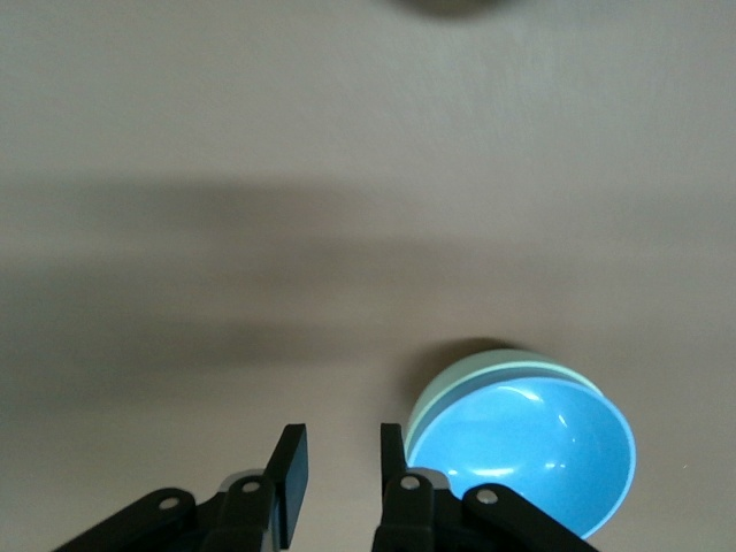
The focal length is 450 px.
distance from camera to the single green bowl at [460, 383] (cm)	26.0
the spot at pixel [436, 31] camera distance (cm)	24.4
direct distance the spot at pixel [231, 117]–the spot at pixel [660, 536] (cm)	46.3
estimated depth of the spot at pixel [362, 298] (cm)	29.2
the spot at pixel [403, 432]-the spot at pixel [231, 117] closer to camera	spot at pixel [231, 117]
